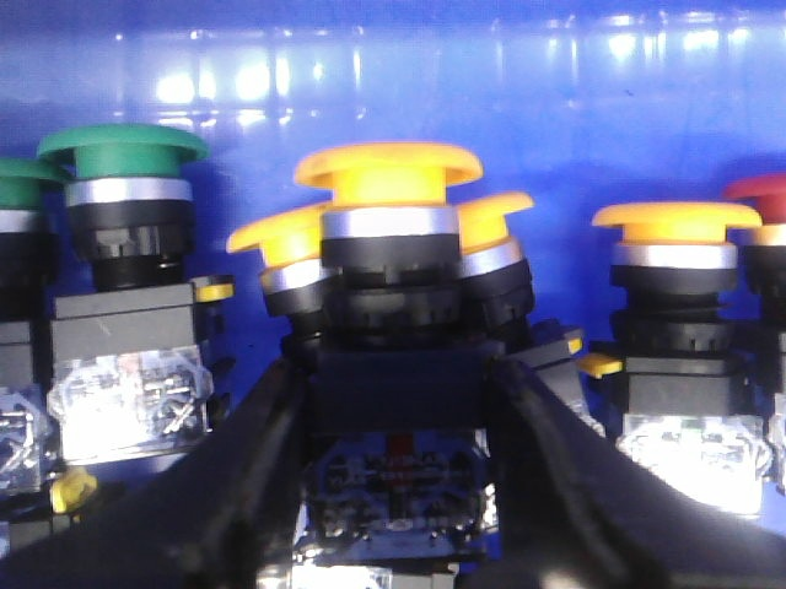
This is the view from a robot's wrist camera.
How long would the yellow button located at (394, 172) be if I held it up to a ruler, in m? 0.04 meters
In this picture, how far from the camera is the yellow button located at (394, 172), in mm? 113 millimeters
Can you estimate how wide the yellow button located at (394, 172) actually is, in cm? 1 centimeter
